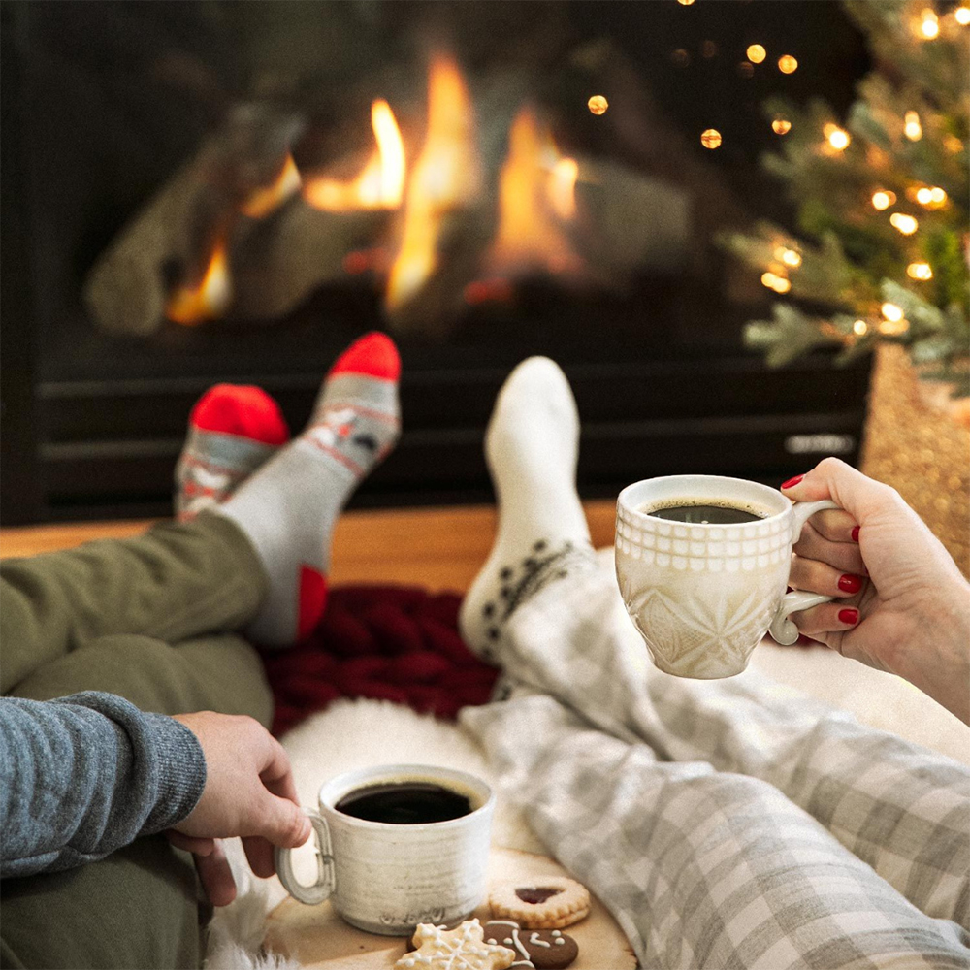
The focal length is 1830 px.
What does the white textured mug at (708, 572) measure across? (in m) ~0.11 meters
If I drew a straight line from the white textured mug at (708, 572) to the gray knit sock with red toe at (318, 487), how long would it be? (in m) ~0.61 meters
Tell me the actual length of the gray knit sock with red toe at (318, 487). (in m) ~0.26 meters
